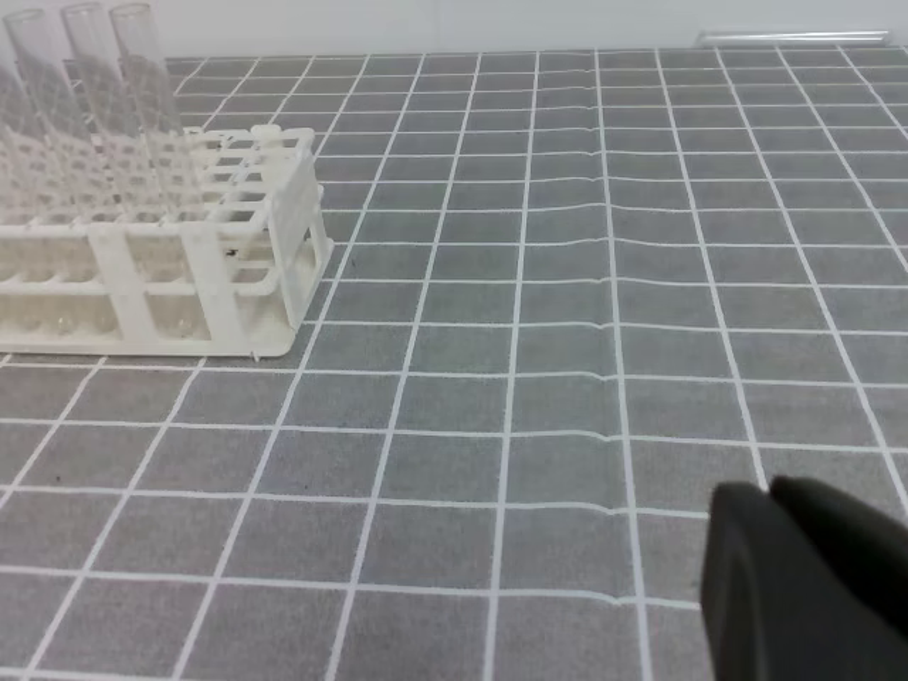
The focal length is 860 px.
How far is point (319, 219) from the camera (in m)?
0.441
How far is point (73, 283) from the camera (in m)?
0.387
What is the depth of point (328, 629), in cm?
27.6
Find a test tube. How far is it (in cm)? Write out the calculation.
Position in the image: (92, 70)
Endpoints: (94, 117), (131, 106)
Span in pixels = √((131 − 94)² + (117 − 106)²) = 39 px
True span ≈ 1.6 cm
Depth = focal length × true span / span in pixels = 860 × 1.6 / 39 = 35.3 cm
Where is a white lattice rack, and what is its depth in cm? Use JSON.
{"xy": [219, 284], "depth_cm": 37.2}
